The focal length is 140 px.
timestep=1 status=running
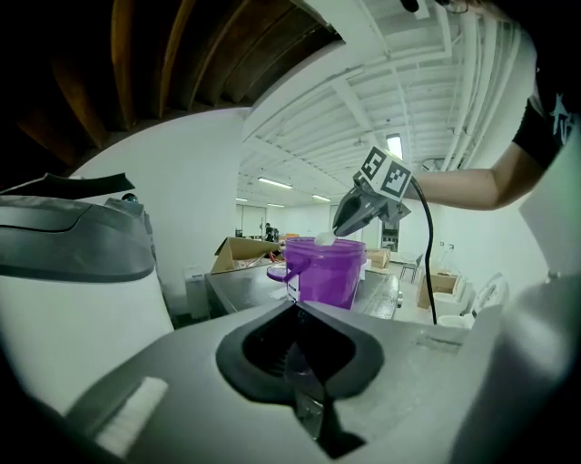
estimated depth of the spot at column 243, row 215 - 14.8 feet
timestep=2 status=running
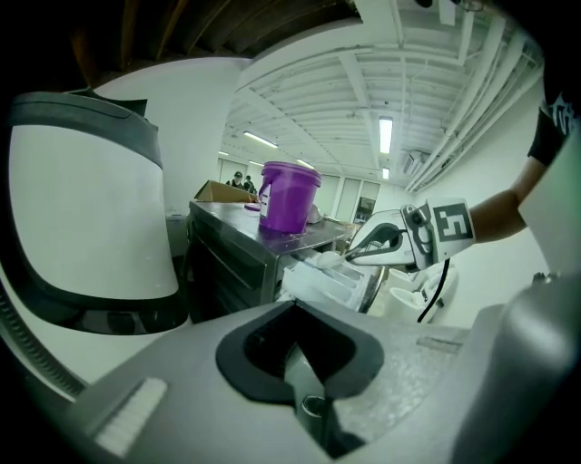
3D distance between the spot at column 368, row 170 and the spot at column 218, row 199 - 15.5 feet
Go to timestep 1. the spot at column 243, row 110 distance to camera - 4.3 feet
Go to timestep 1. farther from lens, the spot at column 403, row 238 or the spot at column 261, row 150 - the spot at column 403, row 238
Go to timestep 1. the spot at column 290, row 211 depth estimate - 16.8 feet
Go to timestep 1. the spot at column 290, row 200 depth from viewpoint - 16.1 feet
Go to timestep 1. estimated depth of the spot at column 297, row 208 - 16.8 feet
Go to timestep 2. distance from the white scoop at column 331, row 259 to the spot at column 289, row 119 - 10.9 feet
